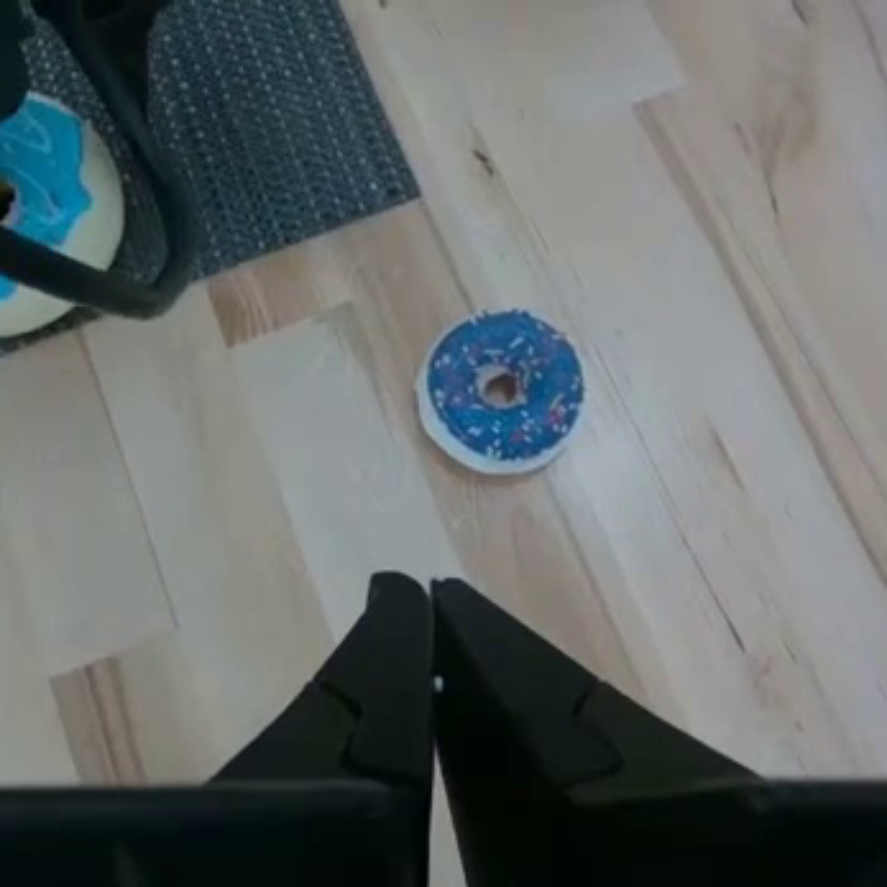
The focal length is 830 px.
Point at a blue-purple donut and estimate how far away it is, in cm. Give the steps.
Position in the image: (502, 435)
Edge pixels: (464, 464), (536, 320)
Span in the image = √((536 - 464)² + (464 - 320)²) = 161 px
True span ≈ 4.8 cm
Distance from the camera = focal length · true span / span in the image = 830 · 4.8 / 161 = 24.7 cm
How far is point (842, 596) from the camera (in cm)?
23.8
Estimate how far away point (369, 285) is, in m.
0.271
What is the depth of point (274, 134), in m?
0.285
